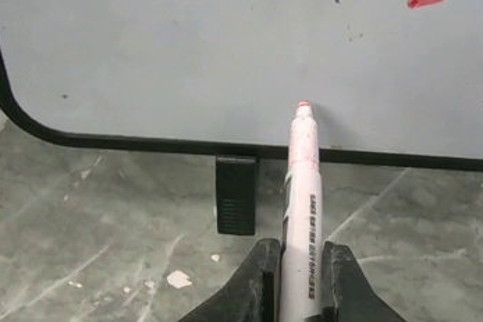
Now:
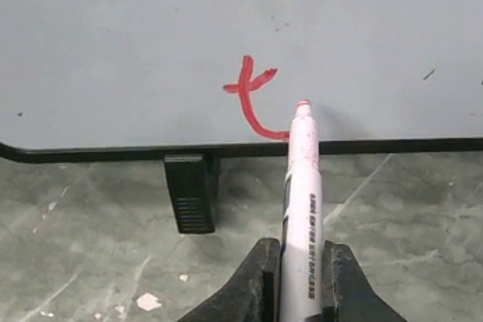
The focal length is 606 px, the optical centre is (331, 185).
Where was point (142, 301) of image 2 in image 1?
[173, 278]
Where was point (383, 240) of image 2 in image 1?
[414, 235]
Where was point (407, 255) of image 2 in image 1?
[436, 252]
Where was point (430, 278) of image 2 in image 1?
[457, 275]
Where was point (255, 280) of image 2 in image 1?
on the gripper
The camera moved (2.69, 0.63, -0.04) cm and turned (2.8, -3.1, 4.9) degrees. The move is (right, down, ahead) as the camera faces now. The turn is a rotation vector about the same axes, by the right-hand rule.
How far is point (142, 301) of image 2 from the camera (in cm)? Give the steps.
Match in image 1: (173, 278)
Lens distortion: small
Corrected for the turn = (173, 278) rotated by (-2.8, 3.1, -4.9) degrees = (216, 319)
Shift in x = 216 - 142 = 74 px
Pixels from centre = 216 - 331 = -115 px
Depth = (focal length * move right - pixels from centre * move ahead) / shift = (606 * 2.69 - (-115) * (-0.04)) / 74 = (1630.14 - 4.6) / 74 = 1625.54 / 74 = 22.0 cm
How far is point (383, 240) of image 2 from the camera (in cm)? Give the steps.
Match in image 1: (414, 235)
Lens distortion: small
Corrected for the turn = (414, 235) rotated by (-2.8, 3.1, -4.9) degrees = (453, 257)
Shift in x = 453 - 383 = 70 px
Pixels from centre = 453 - 331 = 122 px
Depth = (focal length * move right - pixels from centre * move ahead) / shift = (606 * 2.69 - 122 * (-0.04)) / 70 = (1630.14 - (-4.88)) / 70 = 1635.02 / 70 = 23.4 cm
